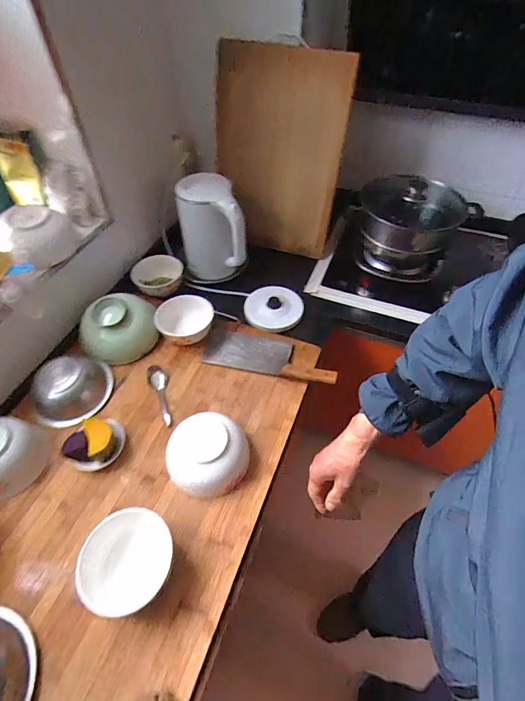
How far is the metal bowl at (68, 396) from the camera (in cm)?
73.9
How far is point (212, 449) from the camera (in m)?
0.611
